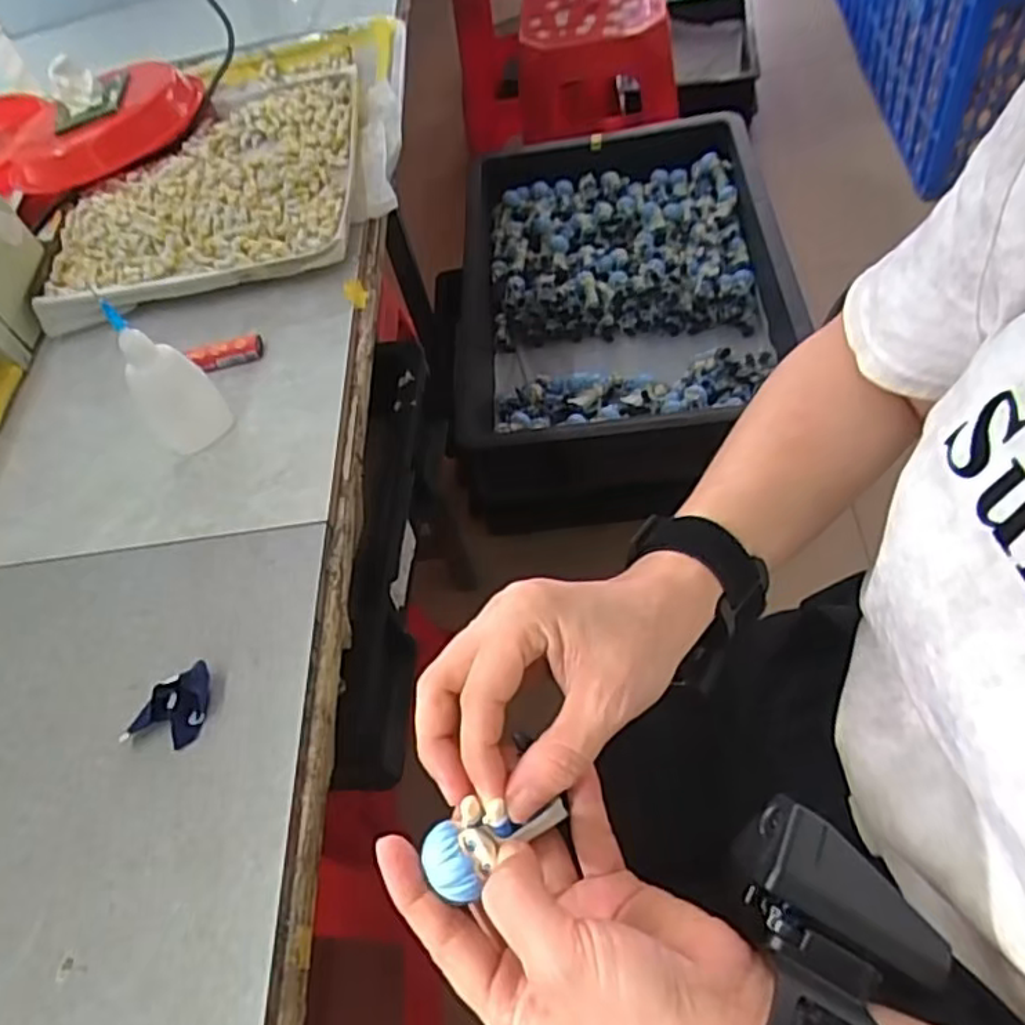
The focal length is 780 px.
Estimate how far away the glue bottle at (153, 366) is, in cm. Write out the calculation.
Edge pixels: (93, 288), (211, 445)
Physical span ≈ 11.4 cm
Span in pixels = √((211 − 93)² + (445 − 288)²) = 196 px
Depth = focal length × physical span / span in pixels = 780 × 11.4 / 196 = 45.4 cm
